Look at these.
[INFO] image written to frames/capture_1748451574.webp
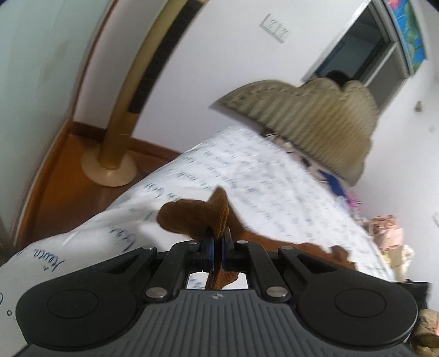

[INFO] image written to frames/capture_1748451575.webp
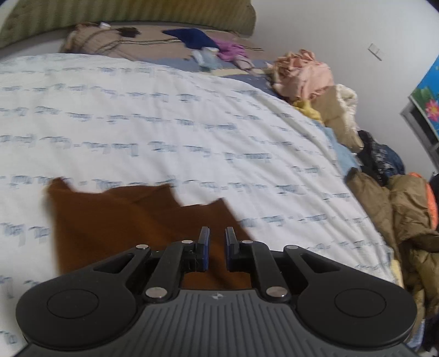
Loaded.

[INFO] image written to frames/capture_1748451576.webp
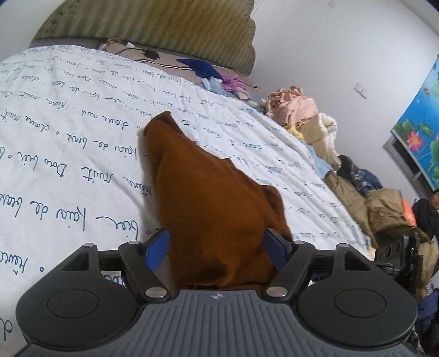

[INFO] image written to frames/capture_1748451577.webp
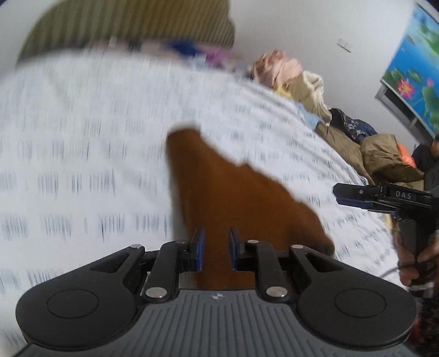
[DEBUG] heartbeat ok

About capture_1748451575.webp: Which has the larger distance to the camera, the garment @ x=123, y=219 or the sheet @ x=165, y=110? sheet
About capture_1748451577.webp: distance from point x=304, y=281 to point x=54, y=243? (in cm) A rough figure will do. 25
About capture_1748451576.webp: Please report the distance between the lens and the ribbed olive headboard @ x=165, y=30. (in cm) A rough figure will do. 96
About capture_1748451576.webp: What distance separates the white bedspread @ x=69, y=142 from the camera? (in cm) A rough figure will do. 22
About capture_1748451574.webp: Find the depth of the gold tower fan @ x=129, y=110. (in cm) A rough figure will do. 72
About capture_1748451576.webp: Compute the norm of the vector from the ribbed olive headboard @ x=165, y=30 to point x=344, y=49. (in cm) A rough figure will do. 172
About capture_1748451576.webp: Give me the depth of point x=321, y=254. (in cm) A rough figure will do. 8
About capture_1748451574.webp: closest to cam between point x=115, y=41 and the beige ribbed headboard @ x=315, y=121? point x=115, y=41
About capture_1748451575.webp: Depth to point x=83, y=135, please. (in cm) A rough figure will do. 24
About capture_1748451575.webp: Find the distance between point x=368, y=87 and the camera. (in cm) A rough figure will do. 126
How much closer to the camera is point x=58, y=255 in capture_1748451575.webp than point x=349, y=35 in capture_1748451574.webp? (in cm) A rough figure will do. 76
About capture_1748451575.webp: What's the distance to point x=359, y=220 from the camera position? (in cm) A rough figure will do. 39
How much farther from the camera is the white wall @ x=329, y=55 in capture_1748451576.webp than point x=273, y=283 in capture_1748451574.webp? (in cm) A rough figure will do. 146
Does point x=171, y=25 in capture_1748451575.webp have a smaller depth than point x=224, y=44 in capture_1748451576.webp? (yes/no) yes
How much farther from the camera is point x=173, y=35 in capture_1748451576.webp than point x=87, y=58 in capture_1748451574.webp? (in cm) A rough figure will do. 40
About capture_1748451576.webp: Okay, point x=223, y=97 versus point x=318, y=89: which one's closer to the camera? point x=223, y=97
